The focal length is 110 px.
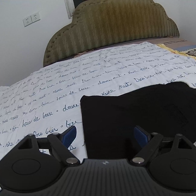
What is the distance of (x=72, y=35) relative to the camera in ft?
3.168

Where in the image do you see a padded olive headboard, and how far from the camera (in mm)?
(114, 30), 1075 mm

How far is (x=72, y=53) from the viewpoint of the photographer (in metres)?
1.054

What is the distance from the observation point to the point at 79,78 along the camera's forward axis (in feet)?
1.556

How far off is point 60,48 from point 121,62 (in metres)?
0.738

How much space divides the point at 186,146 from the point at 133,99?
21.6 centimetres

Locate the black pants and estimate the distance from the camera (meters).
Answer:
(144,111), 0.239 meters

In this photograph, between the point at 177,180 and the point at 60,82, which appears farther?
the point at 60,82

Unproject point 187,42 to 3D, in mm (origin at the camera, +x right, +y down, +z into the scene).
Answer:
(1165, -750, 993)

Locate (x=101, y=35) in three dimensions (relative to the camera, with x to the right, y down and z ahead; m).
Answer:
(0.030, -0.661, 1.063)

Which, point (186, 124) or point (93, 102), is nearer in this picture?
point (186, 124)

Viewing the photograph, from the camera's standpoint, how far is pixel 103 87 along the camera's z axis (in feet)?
1.214

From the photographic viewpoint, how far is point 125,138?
0.640 ft

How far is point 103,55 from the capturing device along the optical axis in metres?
0.655

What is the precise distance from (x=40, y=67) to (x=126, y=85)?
1011 mm

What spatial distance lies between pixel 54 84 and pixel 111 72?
25.2 cm

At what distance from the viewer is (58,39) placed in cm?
93.9

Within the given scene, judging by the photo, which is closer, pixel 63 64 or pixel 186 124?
pixel 186 124

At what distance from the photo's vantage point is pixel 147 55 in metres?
0.558
